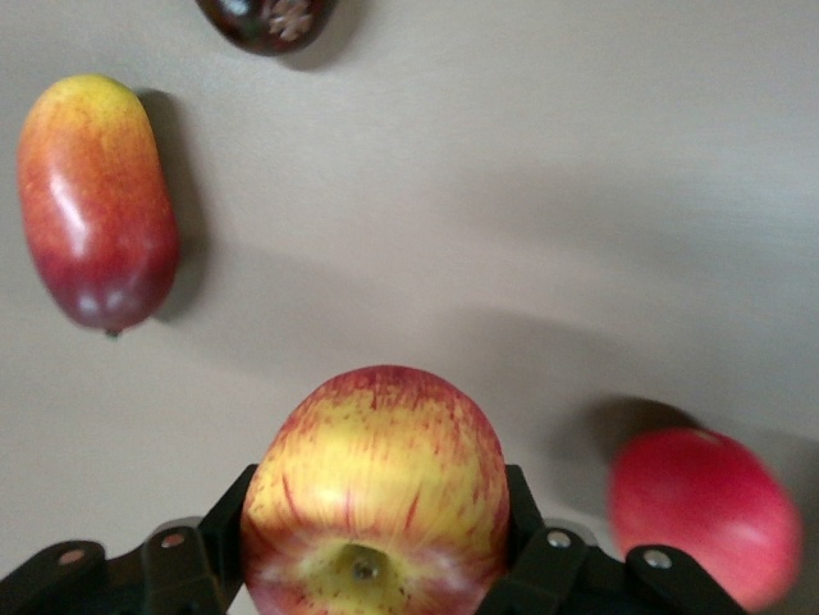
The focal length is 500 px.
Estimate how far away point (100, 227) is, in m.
0.220
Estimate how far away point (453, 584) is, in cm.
11.4
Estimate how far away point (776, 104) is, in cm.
21.3
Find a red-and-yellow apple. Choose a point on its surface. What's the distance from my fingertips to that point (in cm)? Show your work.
Where the fingertips would meet: at (382, 500), depth ≈ 16.4 cm
Red-and-yellow apple: at (376, 509), depth ≈ 10.8 cm
Forward = object depth - fingertip depth = 10.8 - 16.4 = -5.6 cm
Right of the fingertips ≈ 0.2 cm
Down from the fingertips ≈ -1.9 cm
Straight-line distance = √(forward² + right² + down²) = √((-5.6)² + 0.2² + (-1.9)²) = 5.9 cm
